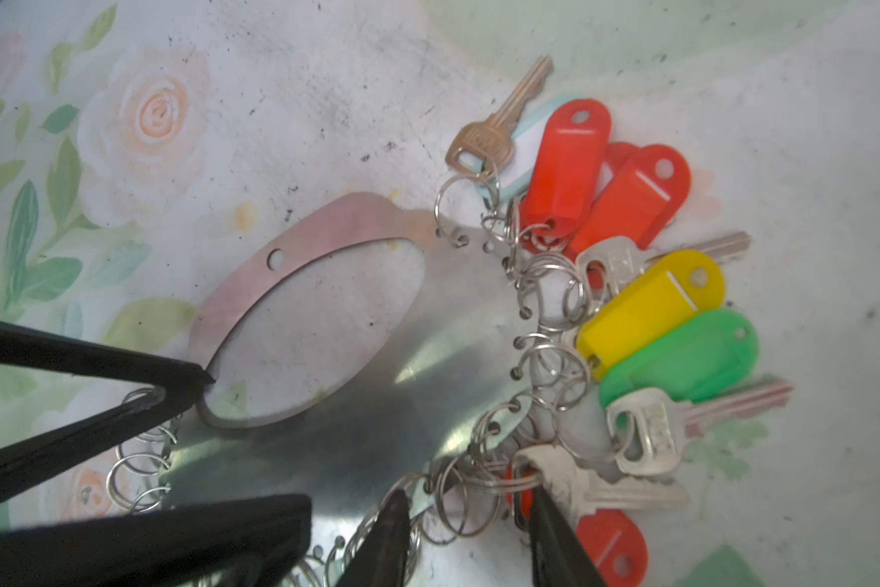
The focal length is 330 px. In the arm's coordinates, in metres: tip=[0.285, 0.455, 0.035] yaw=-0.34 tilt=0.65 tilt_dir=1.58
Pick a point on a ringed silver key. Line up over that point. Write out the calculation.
Ringed silver key: at (605, 492)
Spot straight below the gripper: (478, 484)
Gap right in the picture ~ 0.040 m
Gap up in the picture ~ -0.001 m
Picture right, in the arm's axes = (cos(yaw), sin(yaw)) = (cos(-0.34), sin(-0.34)) = (0.943, -0.333)
Picture up, in the arm's axes = (-sin(yaw), cos(yaw)) = (0.333, 0.943)
Move = gap right * picture right + gap up * picture up = 0.040 * (0.943, -0.333) + (-0.001) * (0.333, 0.943) = (0.037, -0.014) m
Goal = tip + move = (0.285, 0.455) + (0.037, -0.014) = (0.322, 0.441) m
Length of the move = sqrt(0.037**2 + (-0.014)**2) = 0.040 m
Lined up already (within 0.02 m)? 0.040 >= 0.02, so no
